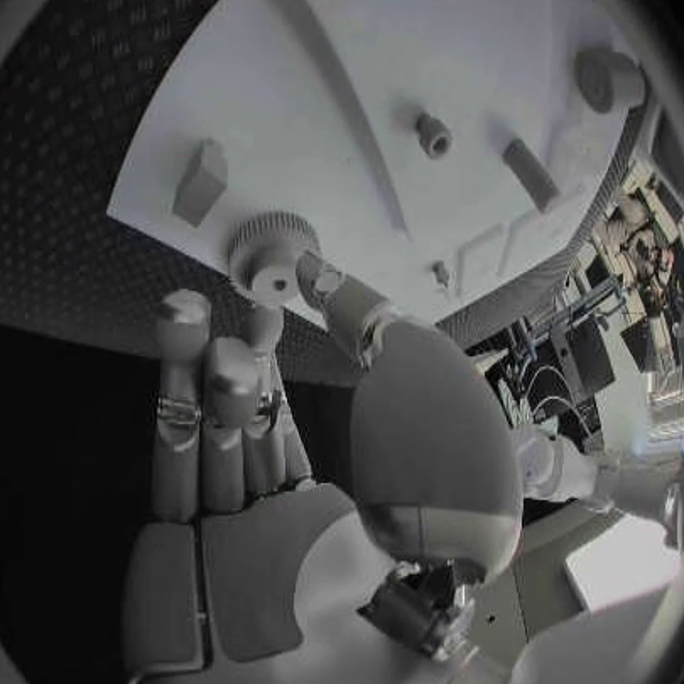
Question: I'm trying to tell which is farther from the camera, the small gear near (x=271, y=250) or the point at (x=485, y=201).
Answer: the point at (x=485, y=201)

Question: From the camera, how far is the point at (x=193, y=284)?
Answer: 13.6 centimeters

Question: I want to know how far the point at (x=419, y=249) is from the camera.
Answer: 18.6 centimeters

